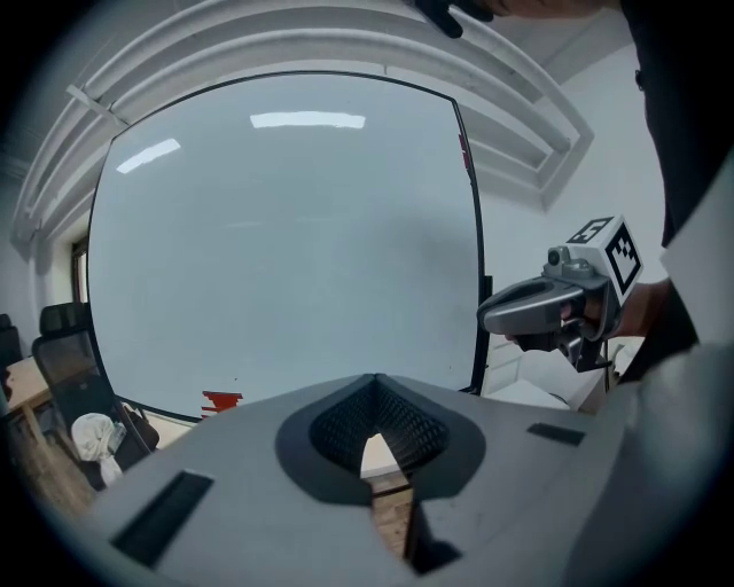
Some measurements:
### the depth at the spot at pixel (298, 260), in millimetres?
299 mm

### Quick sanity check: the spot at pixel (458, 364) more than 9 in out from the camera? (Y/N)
Y

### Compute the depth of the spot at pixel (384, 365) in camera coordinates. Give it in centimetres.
35.3 cm

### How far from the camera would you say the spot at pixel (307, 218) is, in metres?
0.296 m

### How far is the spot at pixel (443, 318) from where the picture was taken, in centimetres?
37.8 cm

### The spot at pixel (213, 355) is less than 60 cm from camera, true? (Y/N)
Y

